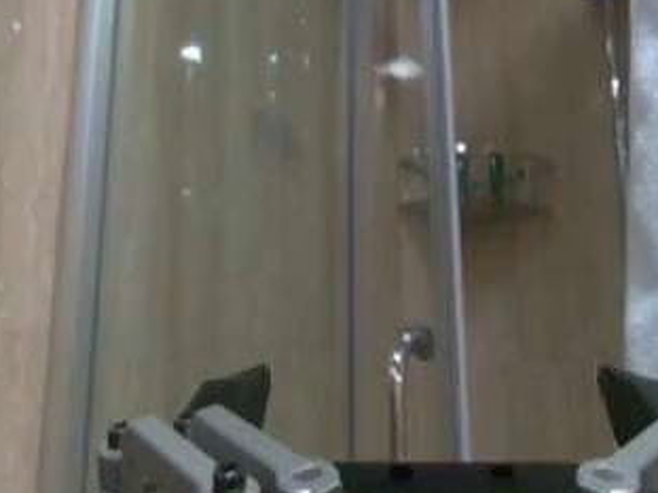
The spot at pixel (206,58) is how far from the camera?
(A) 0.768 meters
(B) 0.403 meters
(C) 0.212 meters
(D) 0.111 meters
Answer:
(A)
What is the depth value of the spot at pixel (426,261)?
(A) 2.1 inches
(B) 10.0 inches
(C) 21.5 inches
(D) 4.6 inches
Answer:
(C)
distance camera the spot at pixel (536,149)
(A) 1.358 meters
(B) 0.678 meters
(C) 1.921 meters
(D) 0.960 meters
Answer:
(A)
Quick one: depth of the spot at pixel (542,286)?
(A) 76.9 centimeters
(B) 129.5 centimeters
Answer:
(B)
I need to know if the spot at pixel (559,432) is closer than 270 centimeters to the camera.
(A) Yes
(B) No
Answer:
(A)
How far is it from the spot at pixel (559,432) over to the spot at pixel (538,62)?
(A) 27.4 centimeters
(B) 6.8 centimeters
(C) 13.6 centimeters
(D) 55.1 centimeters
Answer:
(D)
